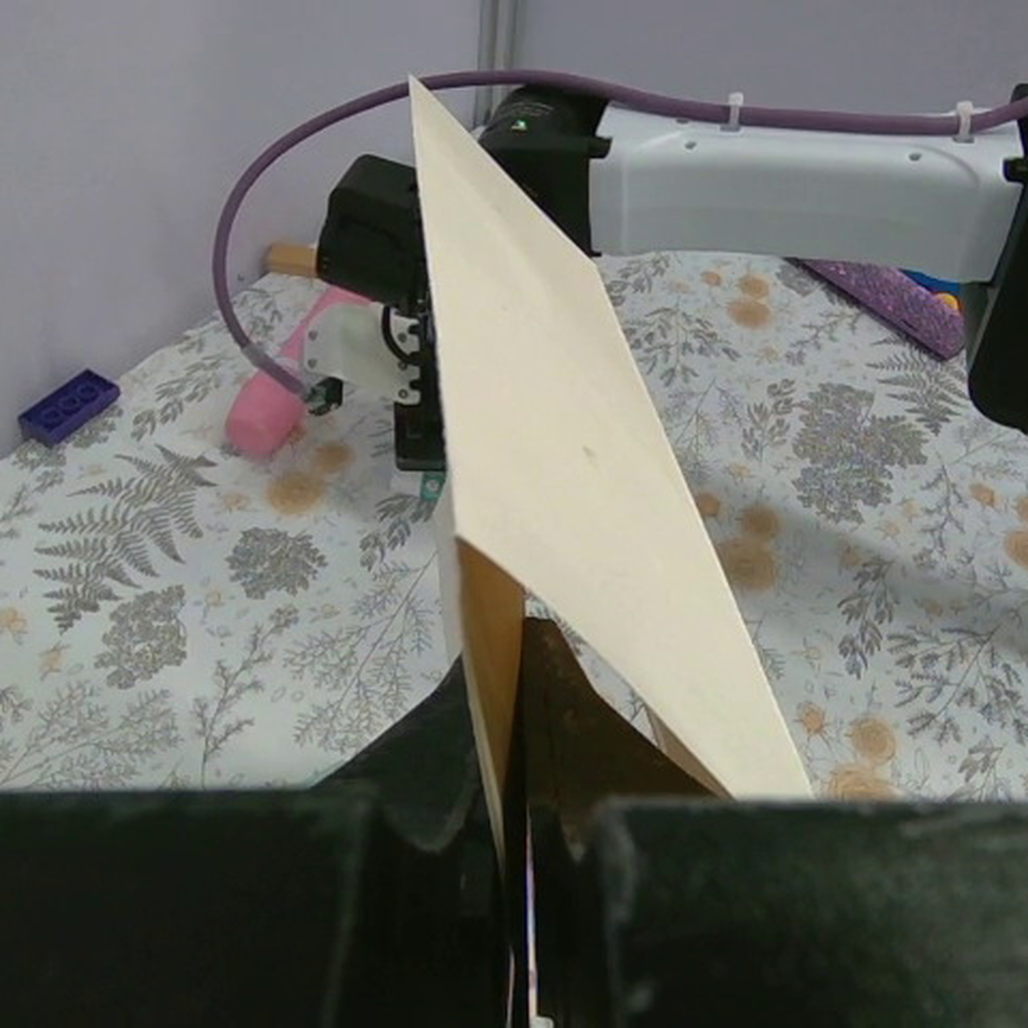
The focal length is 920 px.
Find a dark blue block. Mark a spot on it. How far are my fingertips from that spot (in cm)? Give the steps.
Where the fingertips would meet: pixel (519, 640), depth ≈ 14.9 cm
Dark blue block: pixel (84, 397), depth ≈ 65.4 cm
Forward = object depth - fingertip depth = 65.4 - 14.9 = 50.5 cm
Right of the fingertips ≈ -31.8 cm
Down from the fingertips ≈ -10.9 cm
Total distance = √(forward² + right² + down²) = √(50.5² + (-31.8)² + (-10.9)²) = 60.7 cm
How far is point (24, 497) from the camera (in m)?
0.61
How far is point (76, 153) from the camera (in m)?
0.58
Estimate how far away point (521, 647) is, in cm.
12.5
